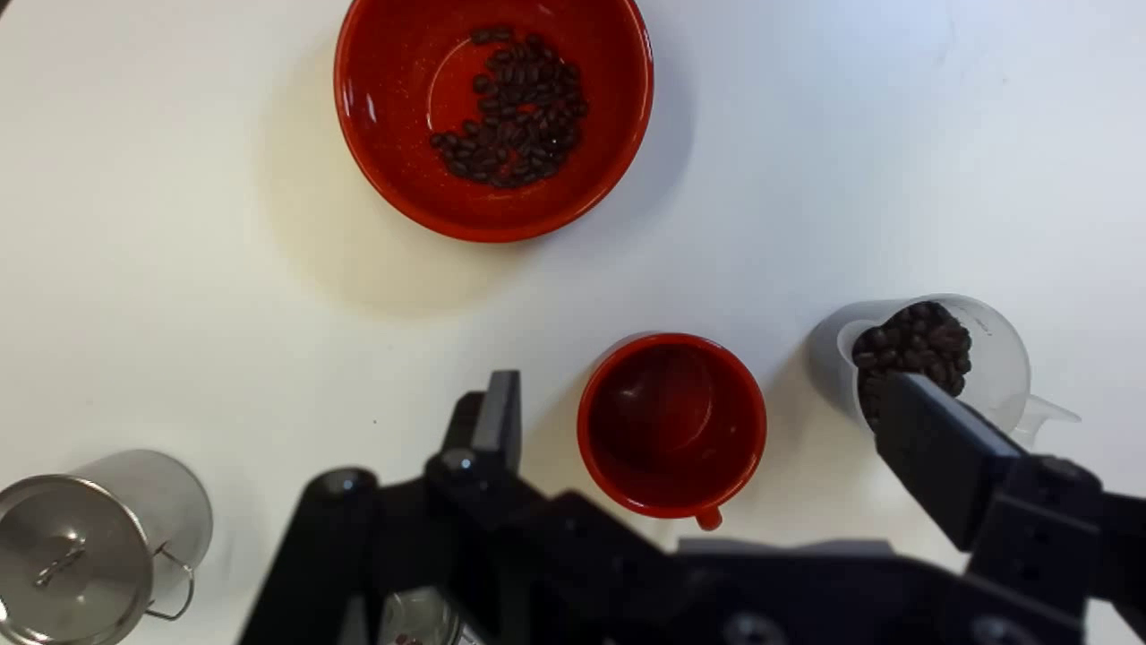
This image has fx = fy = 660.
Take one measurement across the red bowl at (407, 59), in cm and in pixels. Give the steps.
Real span ≈ 15.3 cm
Opposite edges: (339, 120), (647, 120)
Span in the image = 647 − 339 = 308 px
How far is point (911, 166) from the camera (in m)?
0.386
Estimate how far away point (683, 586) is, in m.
0.080
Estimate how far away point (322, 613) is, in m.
0.083
